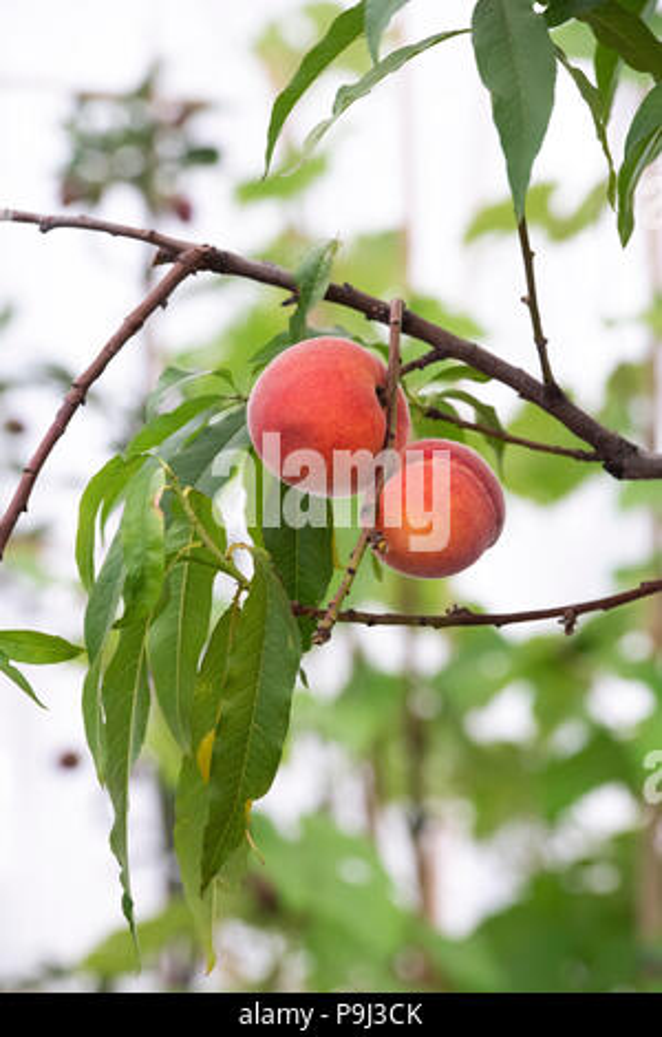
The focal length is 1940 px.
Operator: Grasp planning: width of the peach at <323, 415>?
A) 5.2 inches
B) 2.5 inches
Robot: B) 2.5 inches
